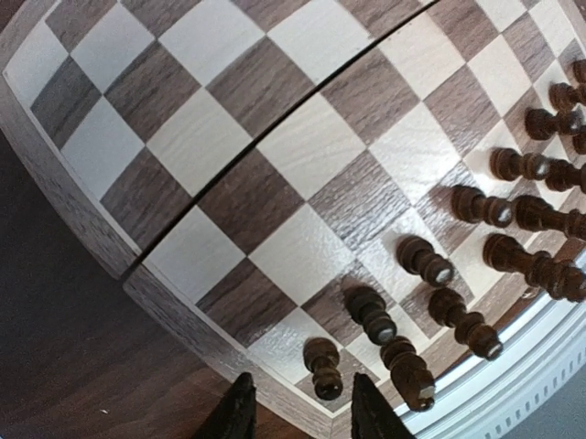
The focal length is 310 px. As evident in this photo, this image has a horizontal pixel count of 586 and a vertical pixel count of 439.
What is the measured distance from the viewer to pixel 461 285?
0.418 ft

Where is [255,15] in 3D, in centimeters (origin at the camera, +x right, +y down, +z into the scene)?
(-1.7, -8.0, 9.5)

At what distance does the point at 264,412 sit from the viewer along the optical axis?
0.537 ft

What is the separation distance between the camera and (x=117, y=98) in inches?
3.84

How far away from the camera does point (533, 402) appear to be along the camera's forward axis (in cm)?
18.7

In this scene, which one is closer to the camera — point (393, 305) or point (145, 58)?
point (145, 58)

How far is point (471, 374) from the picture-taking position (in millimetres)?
171

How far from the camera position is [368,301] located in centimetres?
11.5

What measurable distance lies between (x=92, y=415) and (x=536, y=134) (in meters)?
0.32

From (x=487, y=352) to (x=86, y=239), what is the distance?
162 millimetres

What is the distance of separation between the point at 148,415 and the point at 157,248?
0.433 feet

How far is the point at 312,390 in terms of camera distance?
0.13 meters

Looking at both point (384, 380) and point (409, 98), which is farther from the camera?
point (384, 380)

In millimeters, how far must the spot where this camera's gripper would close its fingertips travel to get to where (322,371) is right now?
15

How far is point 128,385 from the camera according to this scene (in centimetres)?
15.3

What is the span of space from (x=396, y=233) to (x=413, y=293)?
1.14 inches

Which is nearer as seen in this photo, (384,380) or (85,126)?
(85,126)

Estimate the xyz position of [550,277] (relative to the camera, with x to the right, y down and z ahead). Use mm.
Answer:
(90, 17, 84)

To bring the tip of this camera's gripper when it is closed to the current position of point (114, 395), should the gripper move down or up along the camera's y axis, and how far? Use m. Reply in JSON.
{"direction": "down", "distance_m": 0.055}

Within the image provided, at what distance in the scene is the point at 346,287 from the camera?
122mm

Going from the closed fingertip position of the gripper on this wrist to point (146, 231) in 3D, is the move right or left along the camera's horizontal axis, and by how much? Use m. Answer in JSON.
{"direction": "left", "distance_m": 0.061}

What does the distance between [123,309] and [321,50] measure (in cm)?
15.6

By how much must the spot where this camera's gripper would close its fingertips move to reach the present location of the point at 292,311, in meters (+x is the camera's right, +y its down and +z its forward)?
(-0.004, -0.019, 0.029)

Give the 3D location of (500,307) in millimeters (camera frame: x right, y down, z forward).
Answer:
(104, 41, 133)

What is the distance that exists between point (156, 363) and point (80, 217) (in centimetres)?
9.4
